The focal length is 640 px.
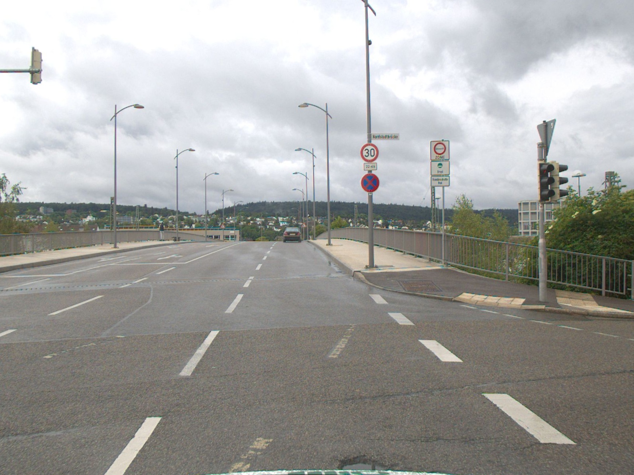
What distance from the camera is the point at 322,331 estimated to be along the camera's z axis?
9872 mm

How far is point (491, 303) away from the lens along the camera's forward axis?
14.7 metres

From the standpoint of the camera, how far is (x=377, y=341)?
30.1 feet

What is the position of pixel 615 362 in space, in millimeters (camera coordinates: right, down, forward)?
(3695, 1478, 7985)

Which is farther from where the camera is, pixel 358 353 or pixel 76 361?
pixel 358 353

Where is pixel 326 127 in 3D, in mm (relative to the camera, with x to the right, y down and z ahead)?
(593, -6633, 40502)

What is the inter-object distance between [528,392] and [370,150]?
14.5 m

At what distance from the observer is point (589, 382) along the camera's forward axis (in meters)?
6.88

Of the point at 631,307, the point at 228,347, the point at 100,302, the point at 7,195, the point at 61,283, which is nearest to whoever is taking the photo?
the point at 228,347

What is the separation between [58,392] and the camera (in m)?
6.14

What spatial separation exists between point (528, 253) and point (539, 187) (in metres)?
4.60

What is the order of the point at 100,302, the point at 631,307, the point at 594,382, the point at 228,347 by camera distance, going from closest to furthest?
the point at 594,382 < the point at 228,347 < the point at 100,302 < the point at 631,307

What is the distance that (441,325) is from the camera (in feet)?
35.9

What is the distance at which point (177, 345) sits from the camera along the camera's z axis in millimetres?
8622

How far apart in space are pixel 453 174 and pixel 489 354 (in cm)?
1256

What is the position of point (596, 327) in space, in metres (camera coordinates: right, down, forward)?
(4.97, 1.52, 11.50)

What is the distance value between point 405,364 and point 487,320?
4.63 metres

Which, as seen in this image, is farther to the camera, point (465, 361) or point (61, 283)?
point (61, 283)

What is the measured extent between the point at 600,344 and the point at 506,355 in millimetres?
2065

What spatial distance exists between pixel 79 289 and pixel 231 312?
626cm

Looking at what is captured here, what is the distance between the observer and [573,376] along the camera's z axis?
7187 mm

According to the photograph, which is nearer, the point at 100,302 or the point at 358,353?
the point at 358,353

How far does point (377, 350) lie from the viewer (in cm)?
844
